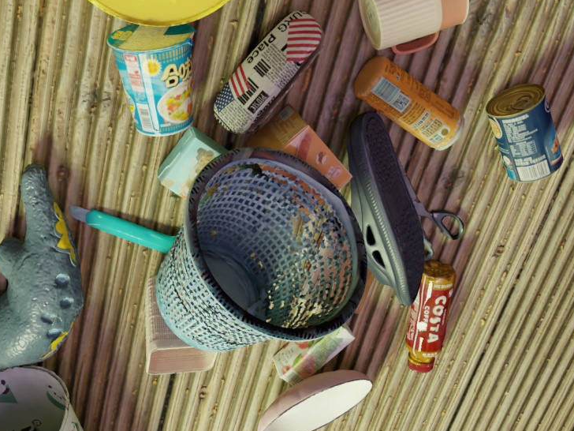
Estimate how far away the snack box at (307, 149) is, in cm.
90.9
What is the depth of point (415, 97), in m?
0.892
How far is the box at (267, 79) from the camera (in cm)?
85.5
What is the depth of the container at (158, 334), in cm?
96.6
